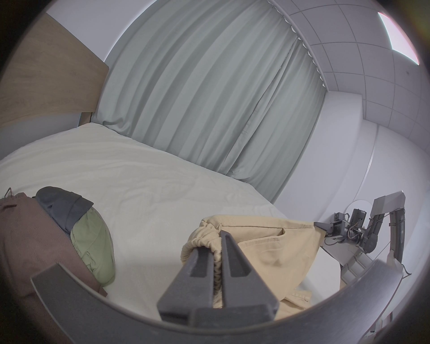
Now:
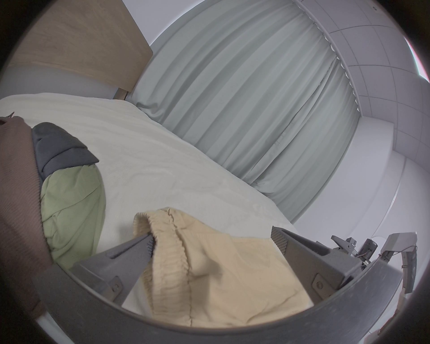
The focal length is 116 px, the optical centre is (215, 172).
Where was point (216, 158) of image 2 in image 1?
[189, 157]
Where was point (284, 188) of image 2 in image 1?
[258, 171]
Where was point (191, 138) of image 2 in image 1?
[161, 143]
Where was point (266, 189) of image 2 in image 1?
[242, 176]
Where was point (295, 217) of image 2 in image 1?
[274, 196]
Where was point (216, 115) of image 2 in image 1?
[180, 118]
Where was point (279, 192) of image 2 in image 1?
[255, 176]
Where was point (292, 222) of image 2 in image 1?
[272, 201]
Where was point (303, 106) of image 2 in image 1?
[265, 93]
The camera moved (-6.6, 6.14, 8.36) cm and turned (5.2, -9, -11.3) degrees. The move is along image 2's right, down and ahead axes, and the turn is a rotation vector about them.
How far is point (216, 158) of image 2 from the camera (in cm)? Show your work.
Same point in image 1: (189, 157)
Lens distortion: small
Without the rotation = (189, 157) rotated by (-5.2, 9, 11.3) degrees = (210, 165)
Parallax in y = 165 - 158 = 7 px, too small to triangulate
Depth ≈ 112.8 cm
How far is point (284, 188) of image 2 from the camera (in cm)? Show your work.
Same point in image 1: (258, 171)
Lens distortion: too large to triangulate
Depth ≈ 140.5 cm
